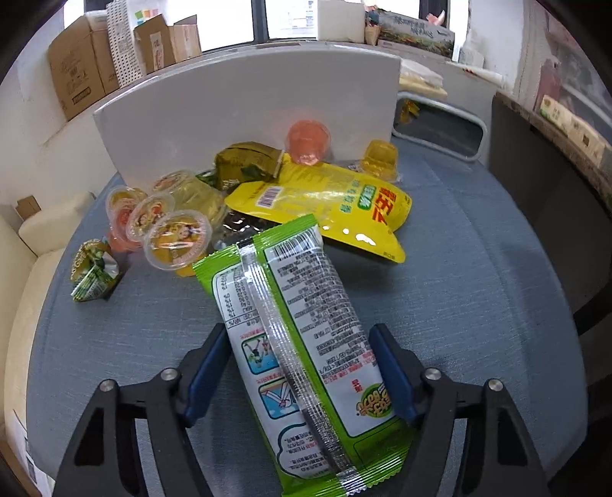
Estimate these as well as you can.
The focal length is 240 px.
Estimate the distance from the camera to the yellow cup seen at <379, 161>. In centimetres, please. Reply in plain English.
The camera is 20.1 cm from the yellow cup seen at <379, 161>.

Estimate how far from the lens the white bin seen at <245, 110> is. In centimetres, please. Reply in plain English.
The camera is 16.2 cm from the white bin seen at <245, 110>.

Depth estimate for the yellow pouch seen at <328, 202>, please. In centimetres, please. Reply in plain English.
14.8 cm.

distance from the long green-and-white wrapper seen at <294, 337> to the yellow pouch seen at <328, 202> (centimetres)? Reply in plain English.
Close to 8.8 cm.

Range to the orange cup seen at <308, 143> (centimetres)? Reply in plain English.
About 18.0 cm.

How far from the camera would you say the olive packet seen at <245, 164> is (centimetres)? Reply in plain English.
About 15.6 cm from the camera.

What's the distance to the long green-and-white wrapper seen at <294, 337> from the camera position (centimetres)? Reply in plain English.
I'd estimate 10.2 cm.

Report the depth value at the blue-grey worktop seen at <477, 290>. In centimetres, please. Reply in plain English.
13.6 cm from the camera.

